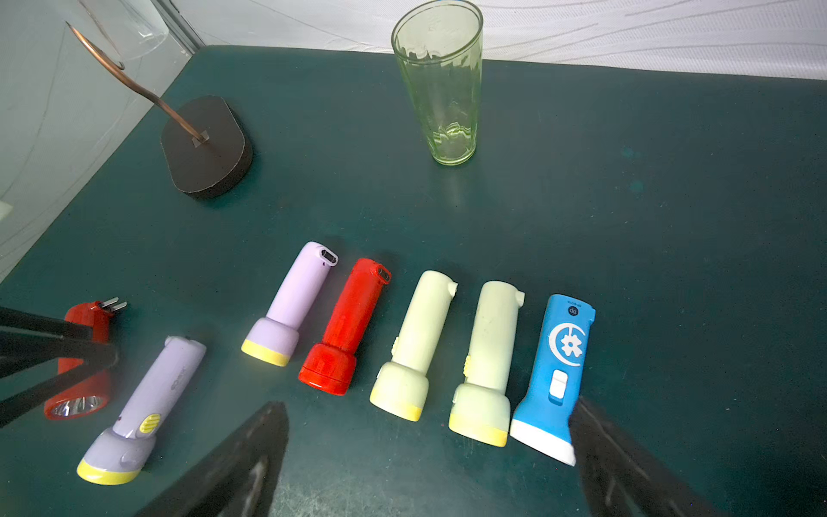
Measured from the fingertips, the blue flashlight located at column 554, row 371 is 0.170 metres away.
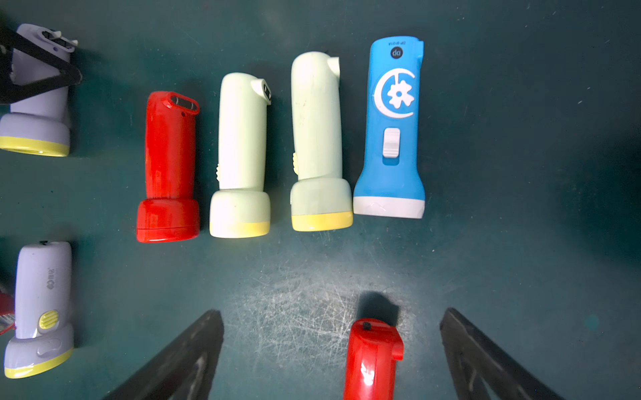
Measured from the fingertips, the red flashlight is 0.084 metres away.
